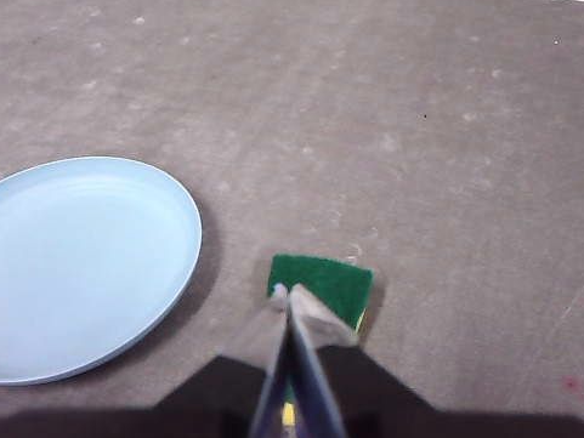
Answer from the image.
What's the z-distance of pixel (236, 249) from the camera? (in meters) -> 0.42
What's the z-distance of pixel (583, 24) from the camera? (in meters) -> 0.63
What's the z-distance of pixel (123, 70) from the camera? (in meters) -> 0.59
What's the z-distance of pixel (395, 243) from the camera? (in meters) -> 0.42
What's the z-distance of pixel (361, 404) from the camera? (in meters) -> 0.08
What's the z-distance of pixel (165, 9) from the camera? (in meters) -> 0.69
